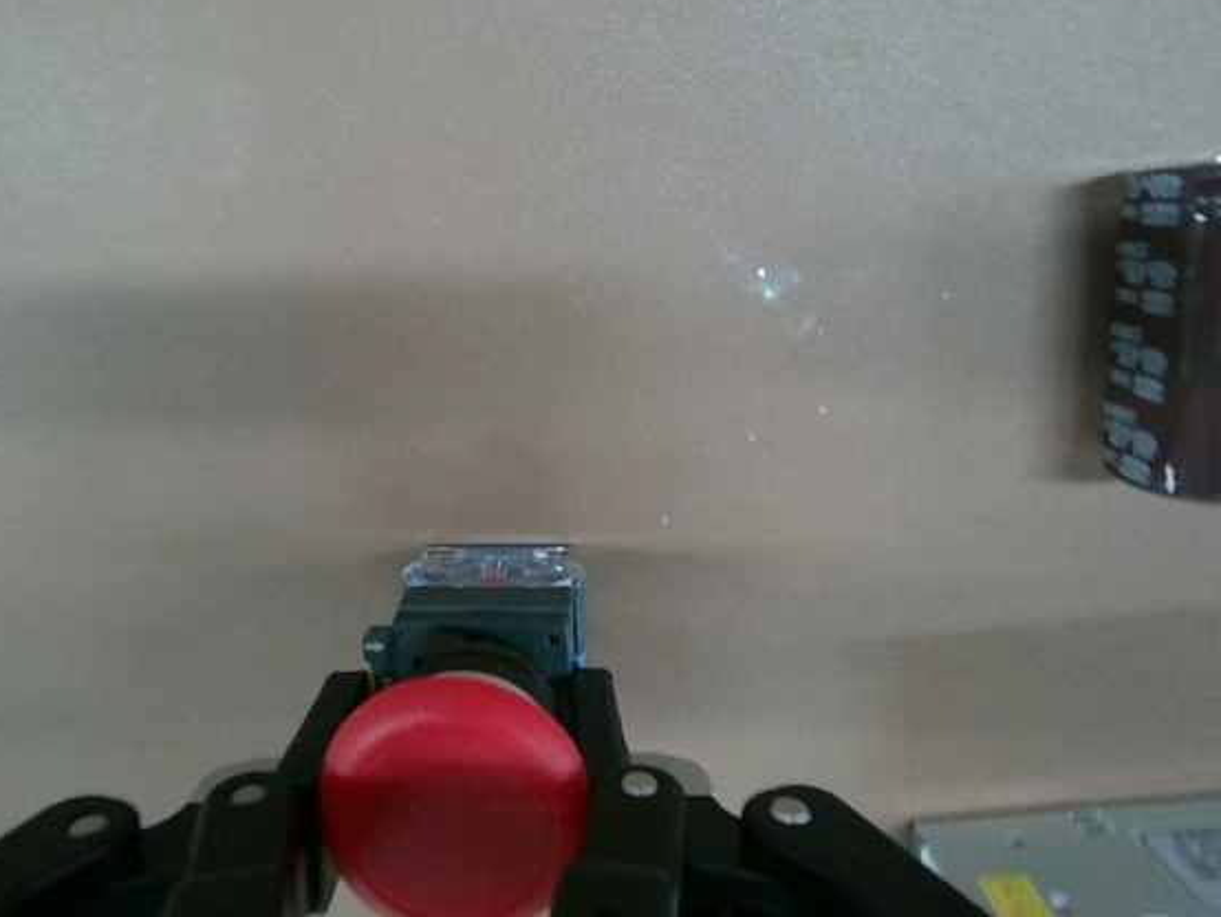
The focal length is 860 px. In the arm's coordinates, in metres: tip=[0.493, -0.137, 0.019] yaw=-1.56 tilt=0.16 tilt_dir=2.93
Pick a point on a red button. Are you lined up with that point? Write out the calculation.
Red button: at (455, 783)
Spot straight below the gripper: (469, 720)
Error right in the picture ~ 0.002 m
Error up in the picture ~ 0.018 m (as if seen from straight overhead; perspective puts the point's pixel below the landing spot)
Picture right, in the arm's axes = (cos(yaw), sin(yaw)) = (cos(-1.56), sin(-1.56)) = (0.011, -1.000)
Picture up, in the arm's axes = (-sin(yaw), cos(yaw)) = (1.000, 0.011)
Move = error right * picture right + error up * picture up = 0.002 * (0.011, -1.000) + 0.018 * (1.000, 0.011) = (0.018, -0.002) m
Target = tip + move = (0.493, -0.137) + (0.018, -0.002) = (0.511, -0.139) m
Distance to move = sqrt(0.018**2 + (-0.002)**2) = 0.018 m
Lined up (within 0.02 m)? 0.018 < 0.02, so yes
